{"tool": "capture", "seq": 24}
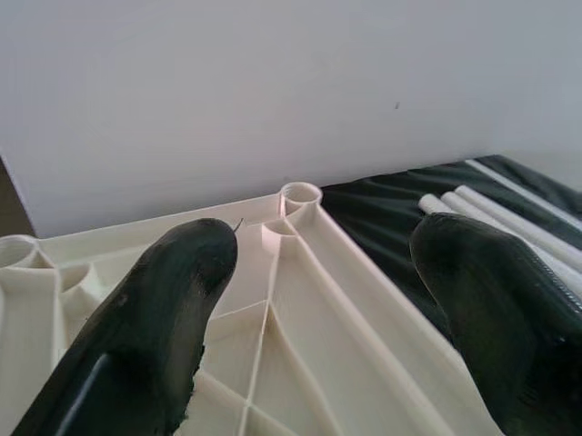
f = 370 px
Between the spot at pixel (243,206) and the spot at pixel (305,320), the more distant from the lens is the spot at pixel (243,206).
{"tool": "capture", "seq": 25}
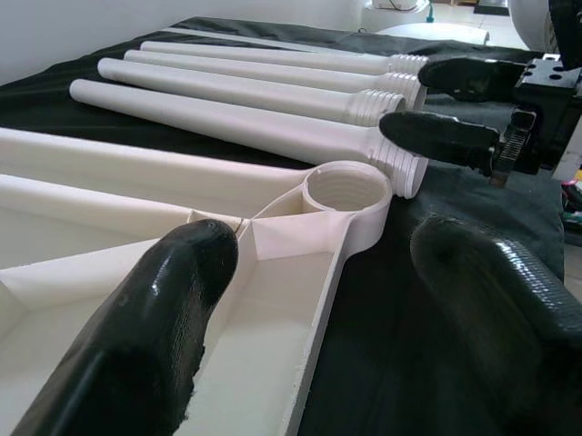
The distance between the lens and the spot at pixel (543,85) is 19.8 cm.
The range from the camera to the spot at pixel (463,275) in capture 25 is 7.9 cm.
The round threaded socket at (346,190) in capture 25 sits 25.6 cm from the camera.
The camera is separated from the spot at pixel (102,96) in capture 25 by 39.3 cm.
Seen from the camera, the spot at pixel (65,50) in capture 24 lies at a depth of 31.2 cm.
